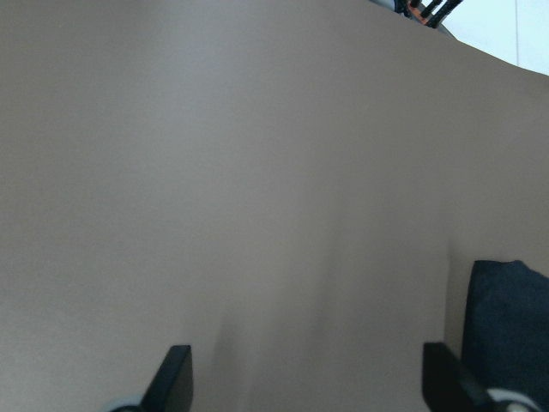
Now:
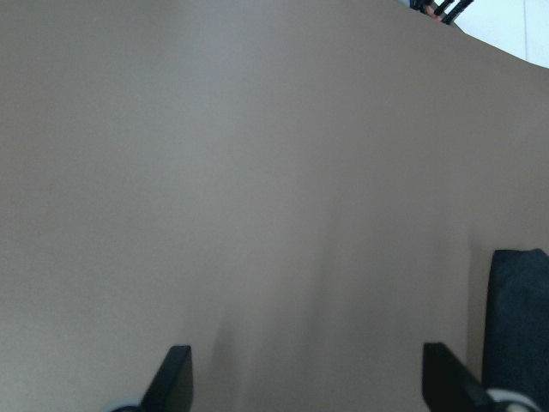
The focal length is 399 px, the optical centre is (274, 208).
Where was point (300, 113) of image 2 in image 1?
[277, 121]
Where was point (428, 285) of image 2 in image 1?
[404, 298]
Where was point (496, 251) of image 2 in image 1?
[475, 262]
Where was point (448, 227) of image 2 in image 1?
[427, 237]
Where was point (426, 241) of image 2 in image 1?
[404, 252]
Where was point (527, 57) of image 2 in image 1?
[519, 59]
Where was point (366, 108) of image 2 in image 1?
[346, 115]
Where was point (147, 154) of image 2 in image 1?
[115, 164]
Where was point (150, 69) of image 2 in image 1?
[122, 76]
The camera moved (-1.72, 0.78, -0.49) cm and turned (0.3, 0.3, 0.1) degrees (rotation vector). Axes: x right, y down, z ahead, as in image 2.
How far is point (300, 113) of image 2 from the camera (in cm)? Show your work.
In image 1: (277, 121)
Lens distortion: small
Without the rotation = (277, 121) rotated by (-0.3, -0.3, -0.1) degrees = (275, 123)
Parallax in x = 275 − 300 = -25 px
Pixels from centre = 275 − 274 = 1 px
Depth = (focal length × move right − pixels from centre × move ahead) ÷ parallax = (399 × (-1.72) − 1 × (-0.49)) ÷ (-25) = (-686.28 − (-0.49)) ÷ (-25) = -685.79 ÷ (-25) = 27.4 cm
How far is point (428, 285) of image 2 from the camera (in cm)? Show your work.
In image 1: (404, 298)
Lens distortion: small
Without the rotation = (404, 298) rotated by (-0.3, -0.3, -0.1) degrees = (402, 300)
Parallax in x = 402 − 428 = -26 px
Pixels from centre = 402 − 274 = 128 px
Depth = (focal length × move right − pixels from centre × move ahead) ÷ parallax = (399 × (-1.72) − 128 × (-0.49)) ÷ (-26) = (-686.28 − (-62.72)) ÷ (-26) = -623.56 ÷ (-26) = 24.0 cm
